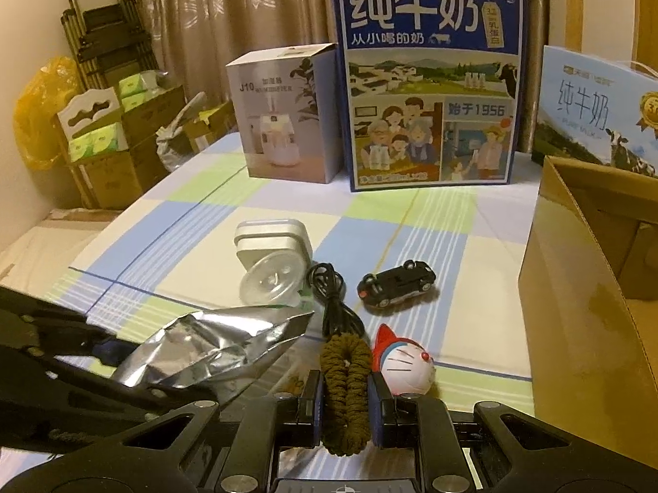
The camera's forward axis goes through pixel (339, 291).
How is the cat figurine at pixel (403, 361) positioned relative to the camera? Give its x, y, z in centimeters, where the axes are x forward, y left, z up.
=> (21.2, -3.5, -4.0)
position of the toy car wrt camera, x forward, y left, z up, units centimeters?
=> (29.4, -3.5, 0.5)
